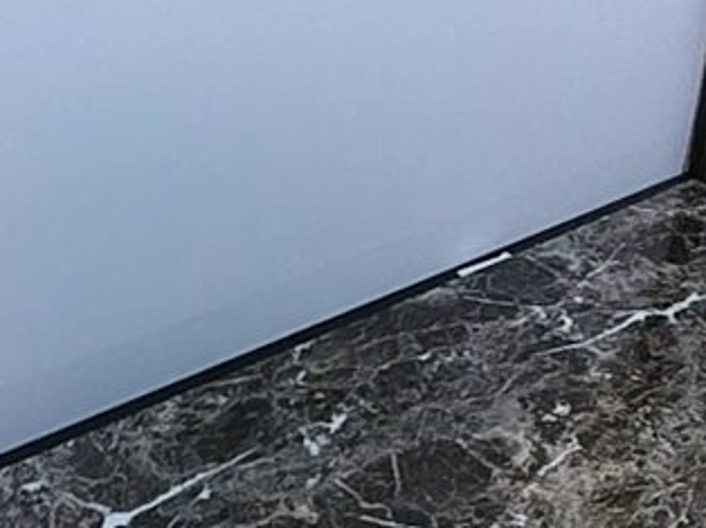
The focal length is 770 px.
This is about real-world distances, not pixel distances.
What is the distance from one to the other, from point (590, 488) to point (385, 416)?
146mm

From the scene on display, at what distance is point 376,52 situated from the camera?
562mm

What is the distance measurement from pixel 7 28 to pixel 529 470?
0.414 meters

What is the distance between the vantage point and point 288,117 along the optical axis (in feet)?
1.764

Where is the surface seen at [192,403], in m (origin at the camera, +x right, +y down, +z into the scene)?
(-0.113, 0.098, 0.529)

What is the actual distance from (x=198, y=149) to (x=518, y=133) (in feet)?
1.047

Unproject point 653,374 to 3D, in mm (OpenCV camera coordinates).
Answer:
(231, 79, 557)

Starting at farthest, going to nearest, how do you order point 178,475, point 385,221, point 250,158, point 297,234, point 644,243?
point 644,243, point 385,221, point 297,234, point 250,158, point 178,475

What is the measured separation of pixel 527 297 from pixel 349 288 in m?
0.150

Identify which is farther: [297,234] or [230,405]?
[297,234]

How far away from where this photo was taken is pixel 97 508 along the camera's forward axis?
0.441 meters

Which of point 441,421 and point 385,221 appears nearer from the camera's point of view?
point 441,421

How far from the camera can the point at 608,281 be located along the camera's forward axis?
0.667 metres

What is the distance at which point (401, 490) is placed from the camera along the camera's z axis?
459mm

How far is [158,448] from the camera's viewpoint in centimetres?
48.9

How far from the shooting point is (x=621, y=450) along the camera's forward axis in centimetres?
48.9

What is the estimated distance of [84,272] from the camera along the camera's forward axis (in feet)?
1.599

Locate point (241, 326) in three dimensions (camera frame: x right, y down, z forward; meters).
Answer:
(-0.085, 0.048, 0.587)

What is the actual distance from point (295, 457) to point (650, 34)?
0.591 metres

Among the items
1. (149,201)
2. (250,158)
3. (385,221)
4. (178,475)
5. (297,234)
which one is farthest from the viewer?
(385,221)

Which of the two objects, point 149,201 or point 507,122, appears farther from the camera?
point 507,122

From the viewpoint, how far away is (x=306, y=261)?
60.0cm

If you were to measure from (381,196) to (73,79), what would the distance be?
273 mm
